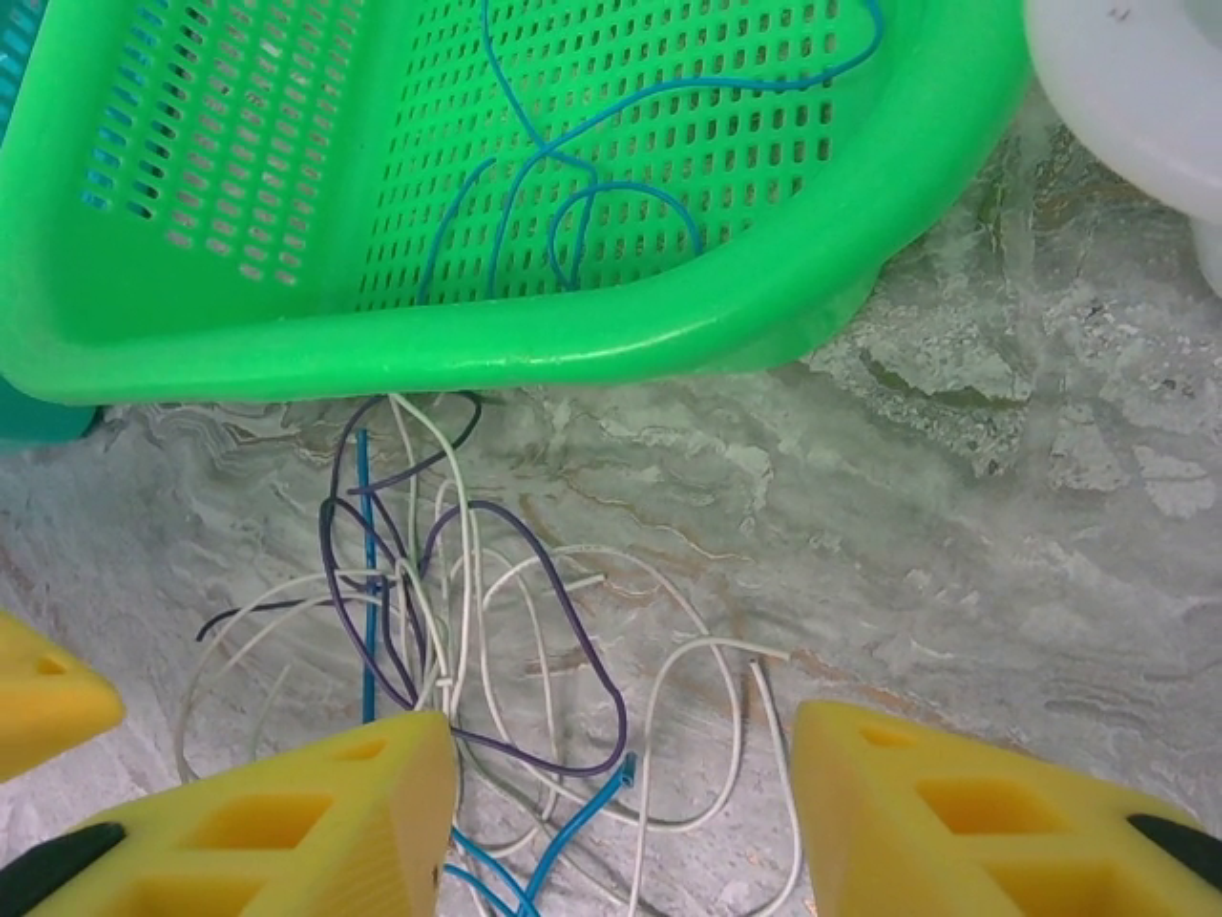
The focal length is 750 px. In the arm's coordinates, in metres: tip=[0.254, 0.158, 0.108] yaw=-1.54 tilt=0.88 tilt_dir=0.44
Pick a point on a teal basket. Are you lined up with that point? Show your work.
Teal basket: pixel (31, 421)
Where the gripper would land if lowered straight down: (801, 732)
Error right in the image: about -0.296 m
Error up in the image: about 0.126 m
Image right, in the arm's axes = (cos(yaw), sin(yaw)) = (cos(-1.54), sin(-1.54)) = (0.031, -1.000)
Image up, in the arm's axes = (-sin(yaw), cos(yaw)) = (1.000, 0.031)
Move = error right * image right + error up * image up = -0.296 * (0.031, -1.000) + 0.126 * (1.000, 0.031) = (0.117, 0.300) m
Goal = tip + move = (0.254, 0.158) + (0.117, 0.300) = (0.371, 0.458) m
Length of the move = sqrt(0.117^2 + 0.300^2) = 0.322 m
Lined up (within 0.02 m)? 0.322 >= 0.02, so no
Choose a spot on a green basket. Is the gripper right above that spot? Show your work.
Green basket: pixel (231, 172)
Where the gripper would land if lowered straight down: (801, 732)
Error right in the image: about -0.161 m
Error up in the image: about 0.183 m
Image right, in the arm's axes = (cos(yaw), sin(yaw)) = (cos(-1.54), sin(-1.54)) = (0.031, -1.000)
Image up, in the arm's axes = (-sin(yaw), cos(yaw)) = (1.000, 0.031)
Move = error right * image right + error up * image up = -0.161 * (0.031, -1.000) + 0.183 * (1.000, 0.031) = (0.178, 0.167) m
Goal = tip + move = (0.254, 0.158) + (0.178, 0.167) = (0.432, 0.325) m
Length of the move = sqrt(0.178^2 + 0.167^2) = 0.244 m
Lined up (within 0.02 m)? 0.244 >= 0.02, so no
